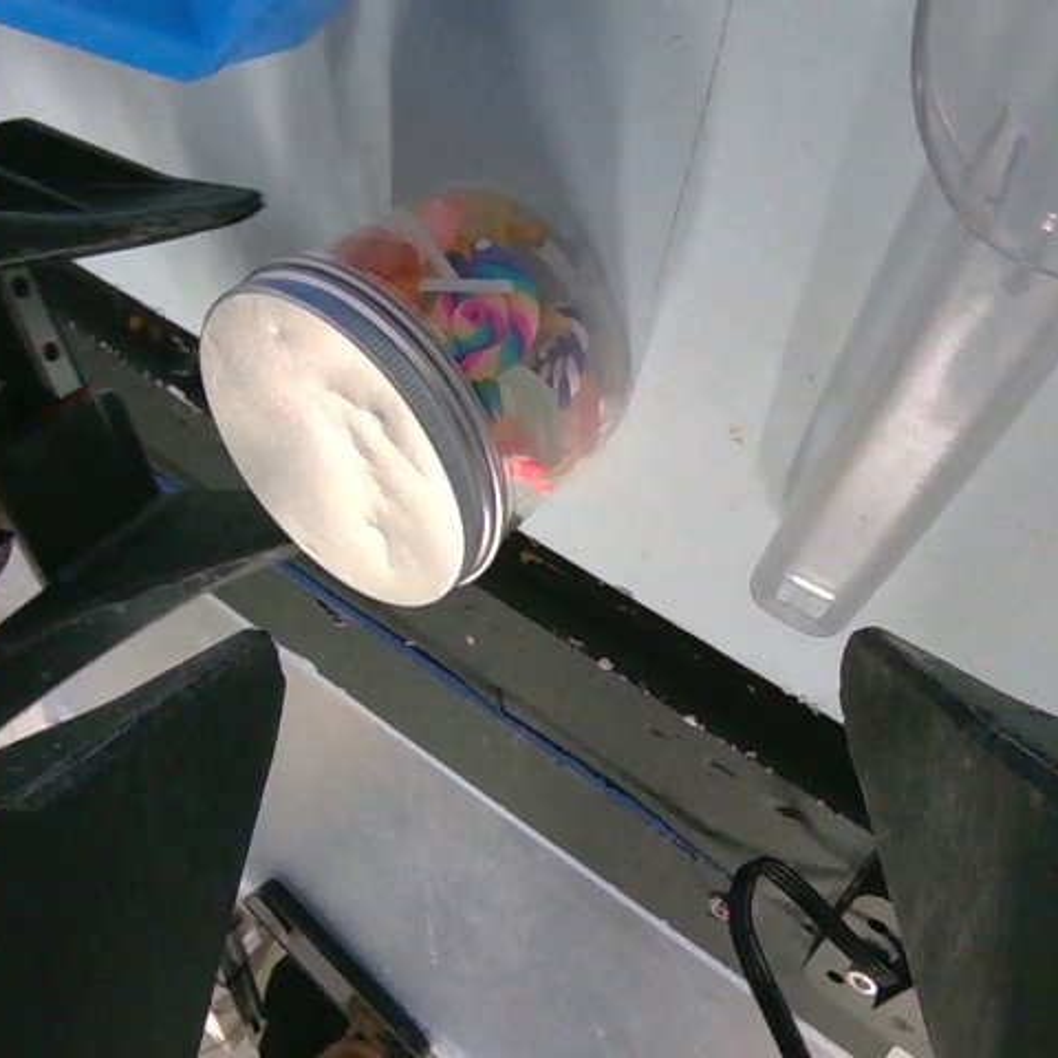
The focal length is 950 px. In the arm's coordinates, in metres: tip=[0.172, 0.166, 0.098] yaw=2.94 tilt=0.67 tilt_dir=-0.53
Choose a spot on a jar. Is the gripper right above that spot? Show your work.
Jar: at (413, 351)
Where the gripper would land: (815, 395)
Error right in the image ≈ -0.061 m
Error up in the image ≈ 0.017 m
Image right, in the arm's axes = (cos(yaw), sin(yaw)) = (cos(2.94), sin(2.94)) = (-0.980, 0.200)
Image up, in the arm's axes = (-sin(yaw), cos(yaw)) = (-0.200, -0.980)
Move = error right × image right + error up × image up = -0.061 × (-0.980, 0.200) + 0.017 × (-0.200, -0.980) = (0.056, -0.029) m
Goal = tip + move = (0.172, 0.166) + (0.056, -0.029) = (0.228, 0.137) m
Length of the move = √(0.056² + (-0.029)²) = 0.063 m
Lined up (within 0.02 m)? 0.063 ≥ 0.02, so no
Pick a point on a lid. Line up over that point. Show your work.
Lid: at (342, 402)
Where the gripper would land: (815, 395)
Error right in the image ≈ -0.075 m
Error up in the image ≈ 0.005 m
Image right, in the arm's axes = (cos(yaw), sin(yaw)) = (cos(2.94), sin(2.94)) = (-0.980, 0.200)
Image up, in the arm's axes = (-sin(yaw), cos(yaw)) = (-0.200, -0.980)
Move = error right × image right + error up × image up = -0.075 × (-0.980, 0.200) + 0.005 × (-0.200, -0.980) = (0.072, -0.020) m
Goal = tip + move = (0.172, 0.166) + (0.072, -0.020) = (0.244, 0.146) m
Length of the move = √(0.072² + (-0.020)²) = 0.075 m
Lined up before moving (within 0.02 m)? 0.075 ≥ 0.02, so no
